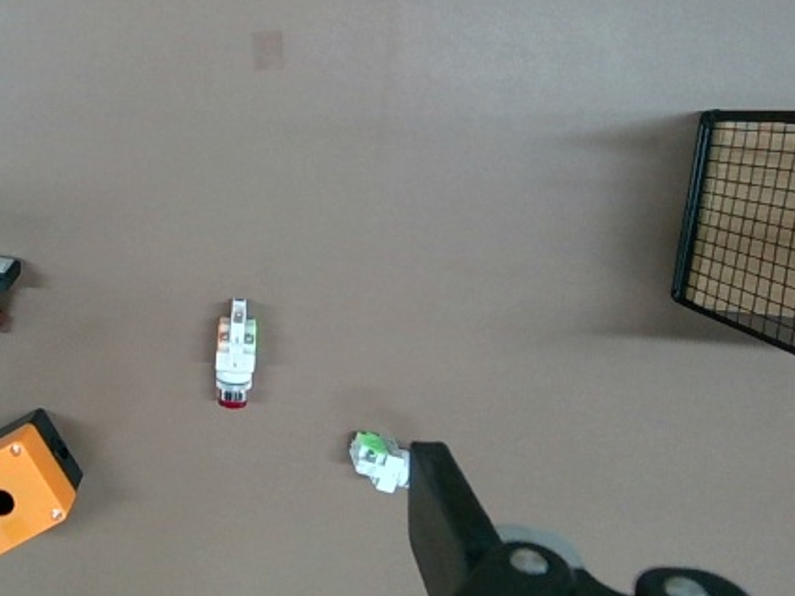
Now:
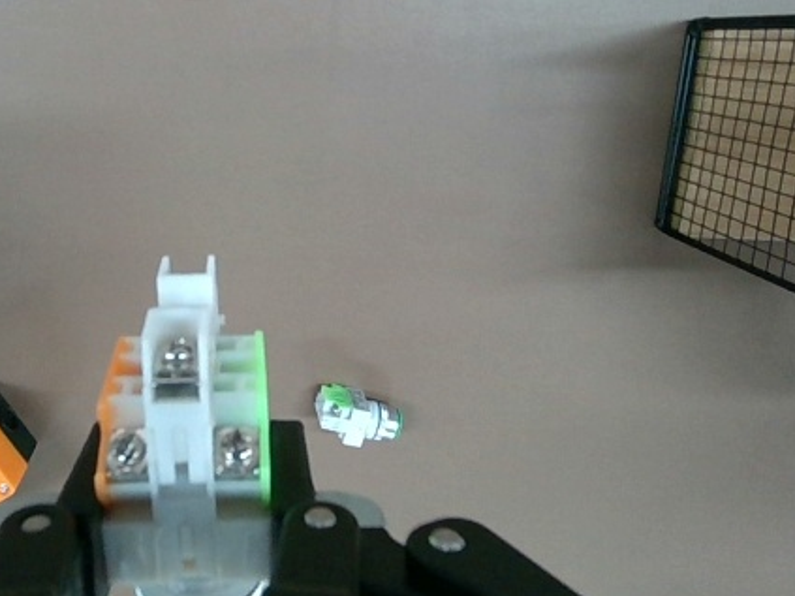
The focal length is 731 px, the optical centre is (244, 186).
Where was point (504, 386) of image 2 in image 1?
[528, 443]
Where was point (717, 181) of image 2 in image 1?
[729, 256]
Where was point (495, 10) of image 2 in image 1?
[529, 93]
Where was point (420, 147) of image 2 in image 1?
[457, 213]
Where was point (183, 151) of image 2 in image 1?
[242, 204]
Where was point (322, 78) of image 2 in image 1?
[372, 145]
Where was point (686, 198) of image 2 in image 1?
[701, 271]
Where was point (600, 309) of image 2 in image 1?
[620, 373]
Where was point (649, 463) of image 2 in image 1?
[665, 528]
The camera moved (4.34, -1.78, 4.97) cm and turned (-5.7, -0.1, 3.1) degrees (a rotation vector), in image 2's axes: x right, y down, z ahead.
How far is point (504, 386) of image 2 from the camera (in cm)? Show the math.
Same point in image 1: (528, 443)
Lens distortion: small
Corrected for the turn = (528, 443) rotated by (5.7, 0.1, -3.1) degrees = (533, 349)
Parallax in y = 349 − 386 = -37 px
Pixels from centre = 349 − 186 = 163 px
Depth = (focal length × move down − pixels from centre × move ahead) ÷ parallax = (731 × (-1.78) − 163 × 4.97) ÷ (-37) = (-1301.18 − 810.11) ÷ (-37) = -2111.29 ÷ (-37) = 57.1 cm
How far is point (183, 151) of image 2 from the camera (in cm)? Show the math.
Same point in image 1: (242, 204)
Lens distortion: small
Corrected for the turn = (242, 204) rotated by (5.7, 0.1, -3.1) degrees = (242, 131)
Parallax in x = 242 − 183 = 59 px
Pixels from centre = 242 − 244 = -2 px
Depth = (focal length × move right − pixels from centre × move ahead) ÷ parallax = (731 × 4.34 − (-2) × 4.97) ÷ 59 = (3172.54 − (-9.94)) ÷ 59 = 3182.48 ÷ 59 = 53.9 cm
